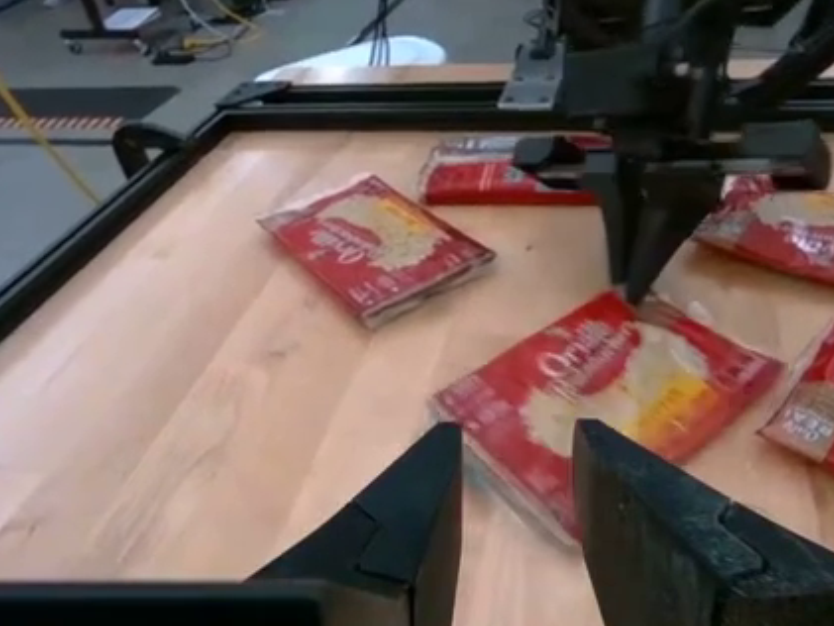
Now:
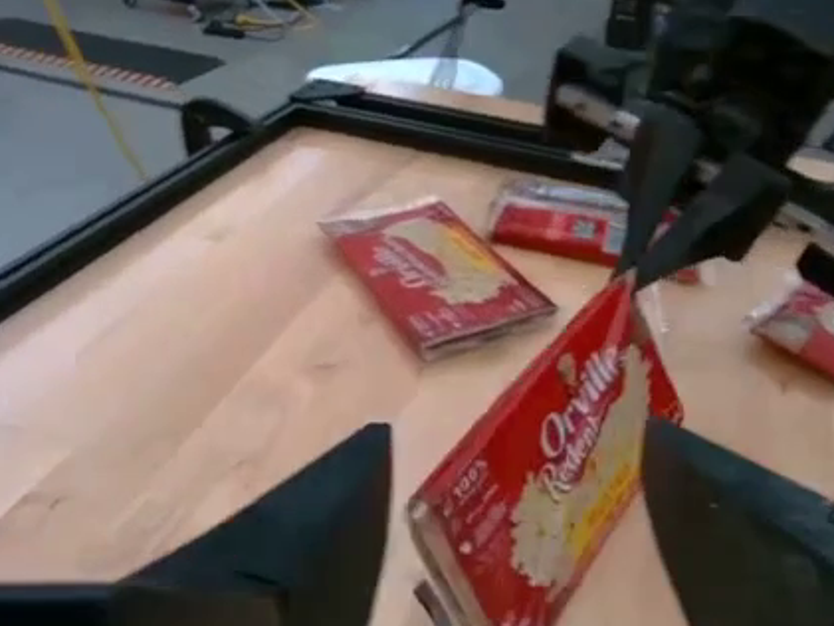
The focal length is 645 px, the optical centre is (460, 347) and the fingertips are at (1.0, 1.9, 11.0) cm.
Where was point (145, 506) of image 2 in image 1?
[118, 513]
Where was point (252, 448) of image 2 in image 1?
[213, 441]
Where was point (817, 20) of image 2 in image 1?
out of view
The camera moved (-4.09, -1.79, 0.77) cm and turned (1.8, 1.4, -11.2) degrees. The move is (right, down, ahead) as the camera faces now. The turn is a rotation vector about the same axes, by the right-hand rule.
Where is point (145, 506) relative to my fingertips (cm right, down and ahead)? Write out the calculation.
Same point in image 1: (118, 513)
Lens distortion: small
Without the rotation = (118, 513) rotated by (-1.8, -1.4, 11.2) degrees = (67, 464)
Parallax in x = 67 - 145 = -78 px
Pixels from centre = 67 - 460 = -393 px
Depth = (focal length * move right - pixels from centre * move ahead) / parallax = (645 * (-4.09) - (-393) * 0.77) / (-78) = (-2638.05 - (-302.61)) / (-78) = -2335.44 / (-78) = 29.9 cm
Right of the camera ≈ -14.8 cm
Down from the camera ≈ 7.5 cm
Offset = (right, down, depth) - fingertips = (-14.8, 7.5, 29.9) - (1.0, 1.9, 11.0) = (-15.8, 5.6, 18.9) cm
Would closing now pinch that exact spot? no
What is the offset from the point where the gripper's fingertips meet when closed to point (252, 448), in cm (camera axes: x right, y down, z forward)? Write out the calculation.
Same point in image 1: (213, 441)
Lens distortion: small
Without the rotation = (213, 441) rotated by (-1.8, -1.4, 11.2) degrees = (178, 411)
Parallax in x = 178 - 252 = -74 px
Pixels from centre = 178 - 460 = -282 px
Depth = (focal length * move right - pixels from centre * move ahead) / parallax = (645 * (-4.09) - (-282) * 0.77) / (-74) = (-2638.05 - (-217.14)) / (-74) = -2420.91 / (-74) = 32.7 cm
Right of the camera = (x - centre x) * depth / focal length = (252 - 460) * 32.7 / 645 = -10.5 cm
Down from the camera = (y - centre y) * depth / focal length = (448 - 347) * 32.7 / 645 = 5.1 cm
Offset = (right, down, depth) - fingertips = (-10.5, 5.1, 32.7) - (1.0, 1.9, 11.0) = (-11.5, 3.2, 21.7) cm
Would closing now pinch that exact spot? no
